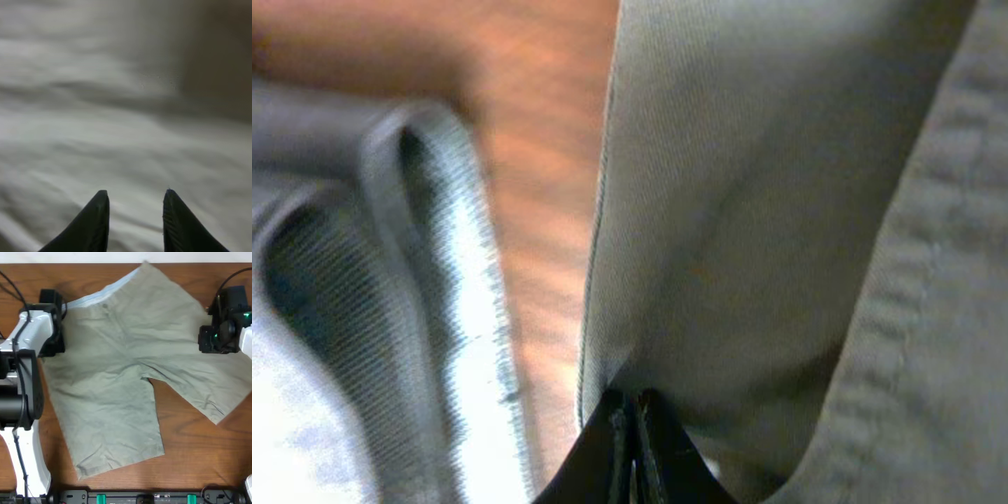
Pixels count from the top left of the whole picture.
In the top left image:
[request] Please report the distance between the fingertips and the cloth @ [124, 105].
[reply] 8.6 centimeters.
